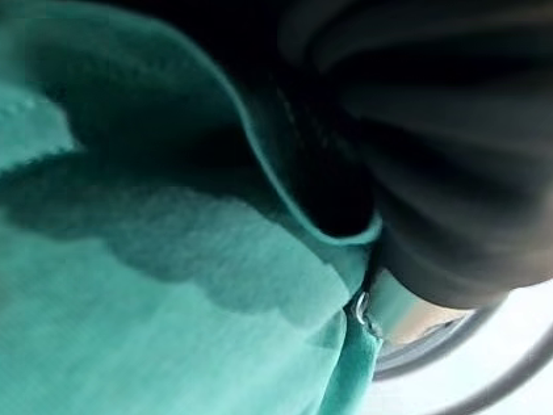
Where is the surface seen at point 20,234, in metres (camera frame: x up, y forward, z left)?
(-0.005, 0.074, 0.045)

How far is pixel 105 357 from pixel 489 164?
0.235 feet

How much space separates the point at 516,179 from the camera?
0.067m

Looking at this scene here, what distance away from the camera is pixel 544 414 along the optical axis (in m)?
0.240

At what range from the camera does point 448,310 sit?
8.7 centimetres

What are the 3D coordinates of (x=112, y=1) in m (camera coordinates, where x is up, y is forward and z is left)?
(0.030, 0.068, 0.025)

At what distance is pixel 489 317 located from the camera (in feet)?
0.773

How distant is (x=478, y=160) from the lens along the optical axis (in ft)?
0.222

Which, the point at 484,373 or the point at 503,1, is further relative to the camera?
the point at 484,373

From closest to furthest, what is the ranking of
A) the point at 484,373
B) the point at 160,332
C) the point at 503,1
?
the point at 503,1 → the point at 160,332 → the point at 484,373

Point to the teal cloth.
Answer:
(92, 328)

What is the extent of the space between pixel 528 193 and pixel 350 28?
39 mm

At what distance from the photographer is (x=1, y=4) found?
7.2cm

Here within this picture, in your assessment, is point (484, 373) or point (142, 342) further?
point (484, 373)

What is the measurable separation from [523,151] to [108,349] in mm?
74

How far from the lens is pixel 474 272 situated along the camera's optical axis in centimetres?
8.2

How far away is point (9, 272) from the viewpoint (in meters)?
0.070
